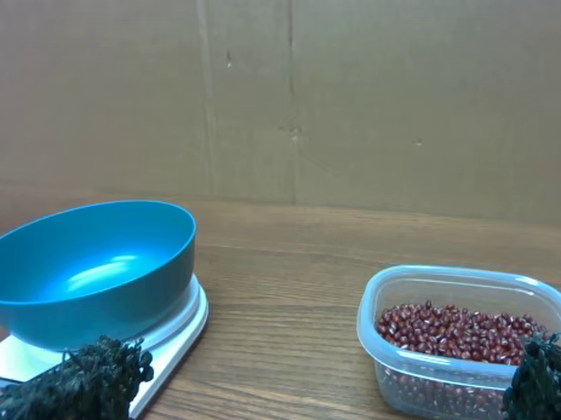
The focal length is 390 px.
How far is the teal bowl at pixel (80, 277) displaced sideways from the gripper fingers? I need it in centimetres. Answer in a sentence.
Centering the tool tip on the teal bowl calls for a sideways translation of 24.5 cm to the left.
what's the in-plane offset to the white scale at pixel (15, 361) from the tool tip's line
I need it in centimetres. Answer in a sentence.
Aiming the tool tip at the white scale without moving forward requires 25.4 cm to the left and 16.4 cm down.
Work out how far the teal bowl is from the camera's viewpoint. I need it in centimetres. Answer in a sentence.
The teal bowl is at a depth of 37.9 cm.
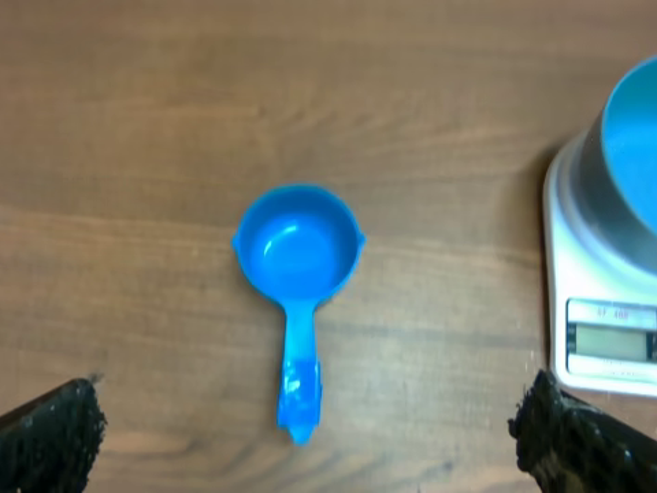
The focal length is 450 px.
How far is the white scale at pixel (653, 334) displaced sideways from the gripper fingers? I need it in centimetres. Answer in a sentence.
Centering the tool tip on the white scale calls for a sideways translation of 24.3 cm to the right.
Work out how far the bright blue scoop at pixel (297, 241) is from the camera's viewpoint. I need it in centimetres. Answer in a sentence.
The bright blue scoop at pixel (297, 241) is at a depth of 35.7 cm.
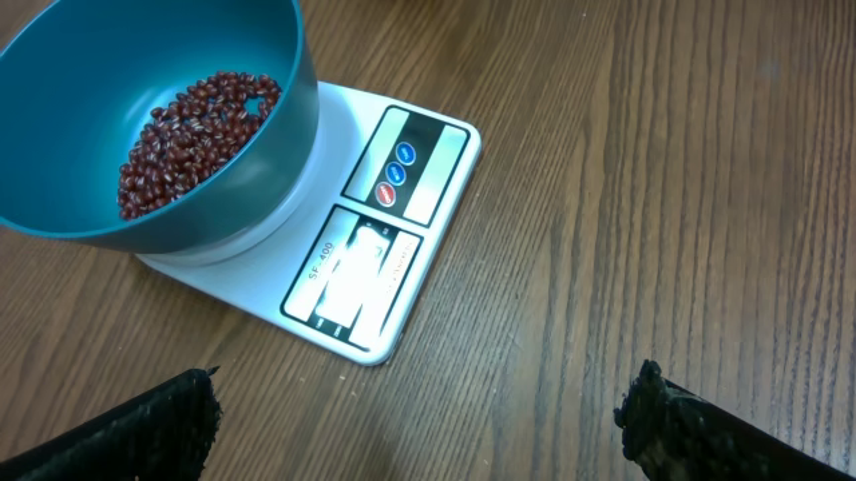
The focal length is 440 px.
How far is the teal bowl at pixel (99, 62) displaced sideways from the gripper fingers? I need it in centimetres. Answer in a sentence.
Centering the tool tip on the teal bowl calls for a sideways translation of 19.0 cm to the left.
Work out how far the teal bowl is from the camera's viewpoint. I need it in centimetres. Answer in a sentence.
The teal bowl is at a depth of 24.8 cm.
